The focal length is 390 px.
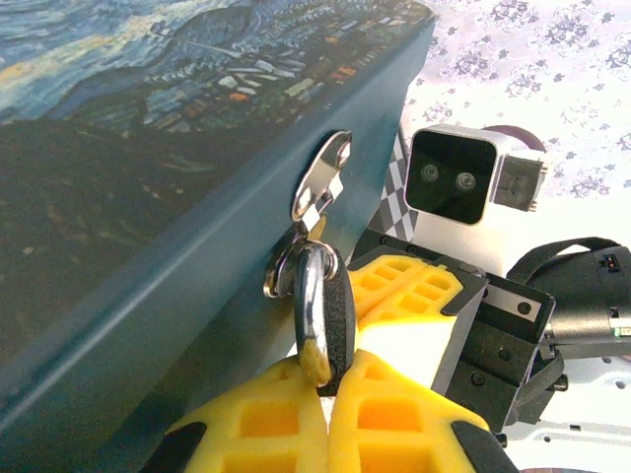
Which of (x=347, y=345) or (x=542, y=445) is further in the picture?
(x=542, y=445)

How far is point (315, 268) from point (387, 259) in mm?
102

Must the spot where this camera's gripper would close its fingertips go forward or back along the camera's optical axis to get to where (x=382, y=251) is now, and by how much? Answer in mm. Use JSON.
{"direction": "forward", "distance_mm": 90}

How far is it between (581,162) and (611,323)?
0.454 meters

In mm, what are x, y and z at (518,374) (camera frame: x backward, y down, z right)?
(-173, 62, 89)

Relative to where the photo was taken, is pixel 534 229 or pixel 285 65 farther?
pixel 534 229

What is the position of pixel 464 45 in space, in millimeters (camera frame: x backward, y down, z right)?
(-601, -300, 227)

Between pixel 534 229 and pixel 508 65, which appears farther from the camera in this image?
pixel 534 229

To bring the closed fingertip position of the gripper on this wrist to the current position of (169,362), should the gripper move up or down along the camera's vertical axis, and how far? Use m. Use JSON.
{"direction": "up", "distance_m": 0.016}

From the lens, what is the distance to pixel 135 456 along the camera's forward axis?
64 mm

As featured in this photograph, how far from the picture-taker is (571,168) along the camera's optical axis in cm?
58.1

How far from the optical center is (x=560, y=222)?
1.990 ft

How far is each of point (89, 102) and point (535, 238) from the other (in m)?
0.686

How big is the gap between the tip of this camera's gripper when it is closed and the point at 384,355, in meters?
0.045

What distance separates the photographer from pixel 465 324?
155mm

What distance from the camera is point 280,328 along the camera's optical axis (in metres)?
0.103

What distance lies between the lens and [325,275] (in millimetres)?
85

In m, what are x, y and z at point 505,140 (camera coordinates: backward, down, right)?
(-0.175, -0.044, 0.084)

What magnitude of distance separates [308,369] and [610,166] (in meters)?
0.658

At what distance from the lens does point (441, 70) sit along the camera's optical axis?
625mm

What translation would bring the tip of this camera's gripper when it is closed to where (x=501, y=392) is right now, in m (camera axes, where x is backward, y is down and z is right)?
(-0.081, 0.036, 0.081)

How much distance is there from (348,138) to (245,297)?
0.133 ft

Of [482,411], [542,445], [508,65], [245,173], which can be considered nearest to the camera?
[245,173]

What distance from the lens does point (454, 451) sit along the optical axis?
55mm

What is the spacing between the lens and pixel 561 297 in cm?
22.6

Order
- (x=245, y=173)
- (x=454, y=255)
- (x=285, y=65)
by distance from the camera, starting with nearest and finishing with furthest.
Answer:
(x=245, y=173) < (x=285, y=65) < (x=454, y=255)
